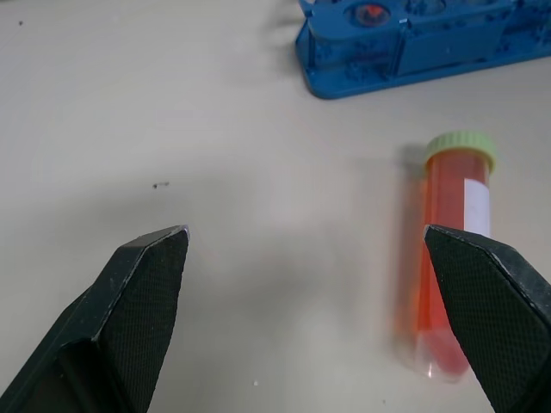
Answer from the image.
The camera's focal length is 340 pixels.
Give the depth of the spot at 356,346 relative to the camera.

5.8 inches.

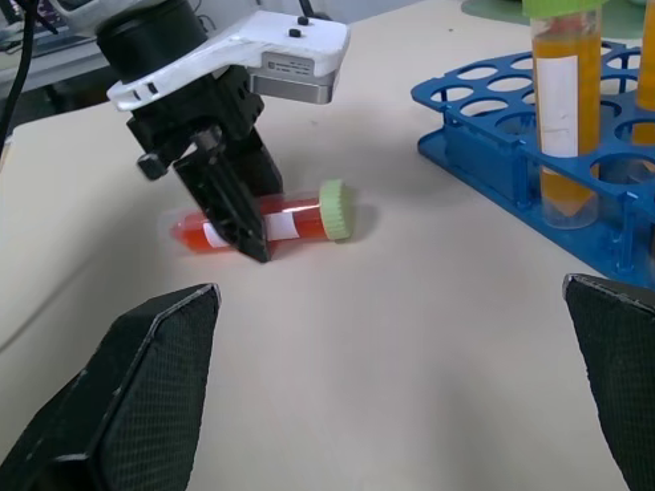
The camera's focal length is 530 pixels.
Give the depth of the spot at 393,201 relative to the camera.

12.8 inches.

